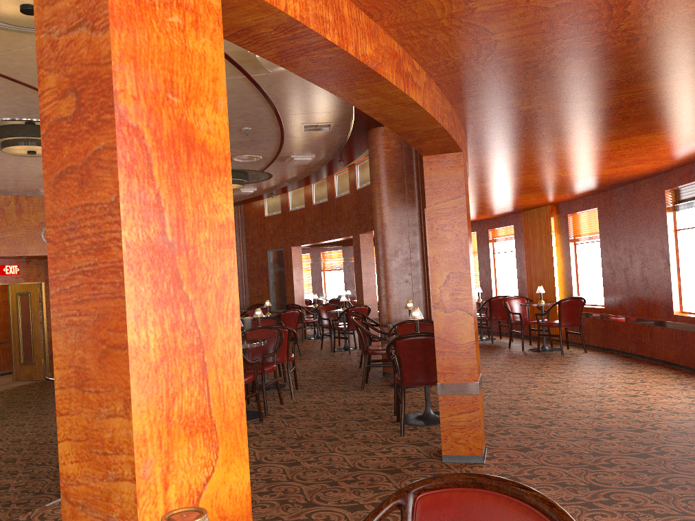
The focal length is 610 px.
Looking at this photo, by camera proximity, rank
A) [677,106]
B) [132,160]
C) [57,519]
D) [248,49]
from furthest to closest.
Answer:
[677,106] → [57,519] → [248,49] → [132,160]

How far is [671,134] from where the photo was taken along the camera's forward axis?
4.86m

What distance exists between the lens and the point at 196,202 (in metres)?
1.43

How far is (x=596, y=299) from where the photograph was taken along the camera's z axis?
9.02 meters

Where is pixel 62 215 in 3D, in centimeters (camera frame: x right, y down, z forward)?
(-63, -10, 135)

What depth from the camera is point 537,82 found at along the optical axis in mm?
3274

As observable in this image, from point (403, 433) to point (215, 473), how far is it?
3.53 m

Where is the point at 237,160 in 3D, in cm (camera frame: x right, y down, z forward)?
(-170, -155, 947)

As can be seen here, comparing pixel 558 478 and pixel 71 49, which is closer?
pixel 71 49

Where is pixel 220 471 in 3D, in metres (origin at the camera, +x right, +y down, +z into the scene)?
(-0.30, 0.50, 1.43)

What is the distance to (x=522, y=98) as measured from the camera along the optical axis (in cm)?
357

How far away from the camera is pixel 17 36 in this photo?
14.9 feet

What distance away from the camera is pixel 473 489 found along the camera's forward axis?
1.33 meters

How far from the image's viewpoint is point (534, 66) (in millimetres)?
3027

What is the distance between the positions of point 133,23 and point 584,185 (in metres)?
7.29

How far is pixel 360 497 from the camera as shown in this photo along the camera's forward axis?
137 inches

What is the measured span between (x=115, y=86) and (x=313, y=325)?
42.0 ft

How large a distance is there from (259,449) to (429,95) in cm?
297

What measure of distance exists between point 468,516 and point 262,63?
4.59 metres

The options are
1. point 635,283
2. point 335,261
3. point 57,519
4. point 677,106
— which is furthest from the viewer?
point 335,261

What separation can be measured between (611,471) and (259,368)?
331cm

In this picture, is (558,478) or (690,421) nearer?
(558,478)

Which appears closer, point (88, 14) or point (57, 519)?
point (88, 14)
